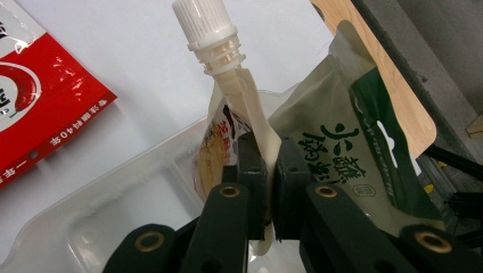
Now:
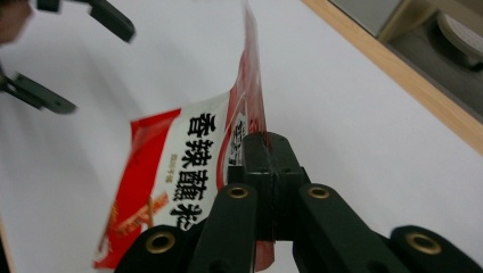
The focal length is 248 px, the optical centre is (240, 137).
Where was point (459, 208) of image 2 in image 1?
[275, 62]
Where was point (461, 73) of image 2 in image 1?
out of view
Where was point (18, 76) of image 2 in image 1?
moved
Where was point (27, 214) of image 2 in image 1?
out of view
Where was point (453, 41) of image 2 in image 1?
out of view
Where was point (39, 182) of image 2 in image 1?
out of view
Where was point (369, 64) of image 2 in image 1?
out of view
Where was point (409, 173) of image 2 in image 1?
[236, 25]
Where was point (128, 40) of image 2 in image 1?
out of view
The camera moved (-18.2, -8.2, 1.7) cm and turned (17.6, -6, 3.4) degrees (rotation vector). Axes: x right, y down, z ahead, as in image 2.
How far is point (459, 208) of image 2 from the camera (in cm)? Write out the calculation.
Same point in image 1: (275, 62)
Lens distortion: small
Corrected for the turn = (275, 62) rotated by (-17.6, 6, -3.4) degrees = (298, 137)
Disparity in x = 298 - 459 = -161 px
Pixels from centre = 298 - 240 = 58 px
Depth = (focal length * move right - pixels from centre * move ahead) / disparity = (248 * (-18.2) - 58 * 1.7) / (-161) = (-4513.6 - 98.6) / (-161) = -4612.2 / (-161) = 28.6 cm
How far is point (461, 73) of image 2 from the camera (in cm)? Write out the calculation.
Same point in image 1: out of view, so can't triangulate
Depth ~ 138.1 cm
